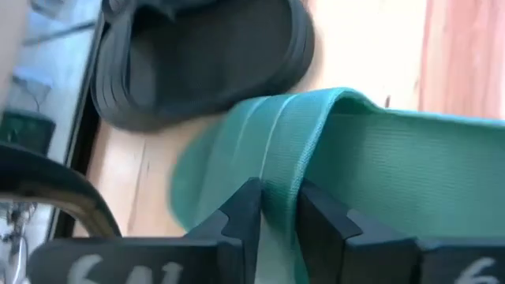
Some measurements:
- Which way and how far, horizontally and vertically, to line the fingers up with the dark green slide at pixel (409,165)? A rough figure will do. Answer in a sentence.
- Jog 0.06 metres right and 0.01 metres up.
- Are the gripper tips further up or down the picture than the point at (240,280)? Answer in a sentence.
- The gripper tips are further up in the picture.
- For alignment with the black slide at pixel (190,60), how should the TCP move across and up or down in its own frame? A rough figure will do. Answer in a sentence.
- The alignment correction needed for the black slide at pixel (190,60) in the gripper frame is 0.06 metres left and 0.05 metres up.
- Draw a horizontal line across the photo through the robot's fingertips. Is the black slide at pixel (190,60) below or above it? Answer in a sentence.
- The black slide at pixel (190,60) appears above the robot's fingertips in the photo.
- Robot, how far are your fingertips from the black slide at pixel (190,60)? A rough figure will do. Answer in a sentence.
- The black slide at pixel (190,60) is 0.15 metres away.
